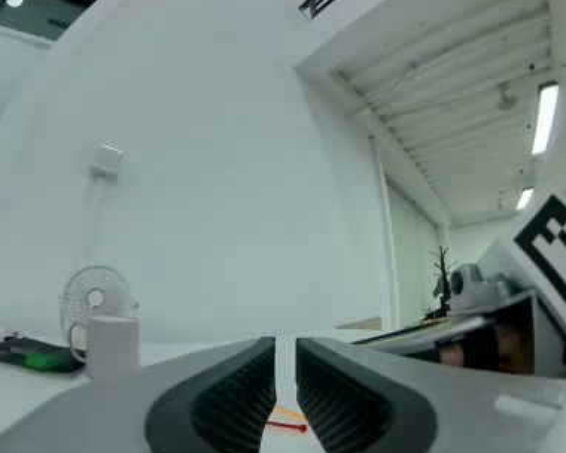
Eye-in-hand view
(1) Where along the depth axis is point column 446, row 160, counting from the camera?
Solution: ~9.2 feet.
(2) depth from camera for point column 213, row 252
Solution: ~2.5 feet.
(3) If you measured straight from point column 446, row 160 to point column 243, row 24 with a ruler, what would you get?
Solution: ~10.3 feet.
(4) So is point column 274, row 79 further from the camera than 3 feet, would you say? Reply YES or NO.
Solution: YES.
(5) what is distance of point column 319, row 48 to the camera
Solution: ~4.3 feet.
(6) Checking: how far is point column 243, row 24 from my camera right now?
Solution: ~3.9 feet.
